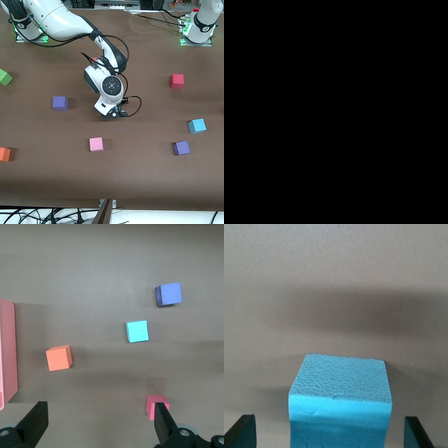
Input: The gripper needs to line up with the blue block seen at (340, 428); what side-to-side move does that take? (Unit: millimeters)
Output: 6 mm right
